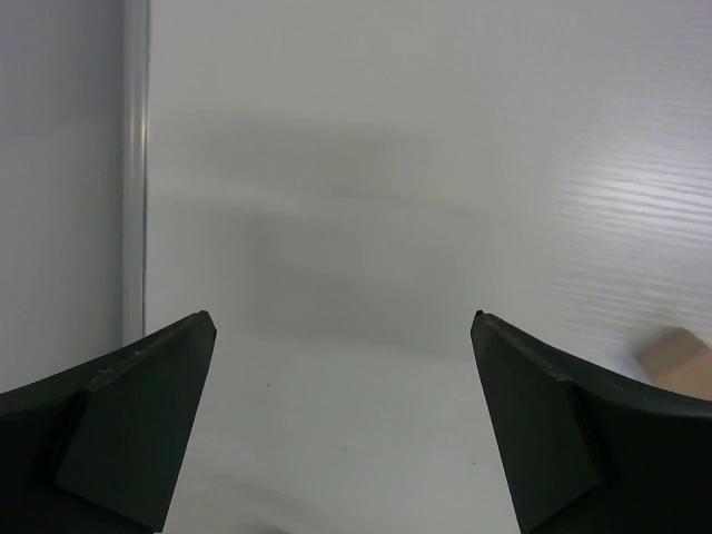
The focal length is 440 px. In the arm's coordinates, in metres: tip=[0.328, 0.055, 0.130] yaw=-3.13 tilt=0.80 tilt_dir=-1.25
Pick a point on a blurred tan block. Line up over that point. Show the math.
Blurred tan block: pixel (673, 357)
Going straight down, the gripper lands at: (409, 275)
Offset right in the picture ≈ 0.136 m
Offset up in the picture ≈ -0.035 m
Picture right, in the arm's axes = (cos(yaw), sin(yaw)) = (cos(-3.13), sin(-3.13)) = (-1.000, -0.012)
Picture up, in the arm's axes = (-sin(yaw), cos(yaw)) = (0.012, -1.000)
Move = offset right × picture right + offset up × picture up = 0.136 × (-1.000, -0.012) + (-0.035) × (0.012, -1.000) = (-0.136, 0.033) m
Goal = tip + move = (0.328, 0.055) + (-0.136, 0.033) = (0.192, 0.088) m
Length of the move = √((-0.136)² + 0.033²) = 0.140 m
Lined up before the move (within 0.02 m)? 0.140 ≥ 0.02, so no
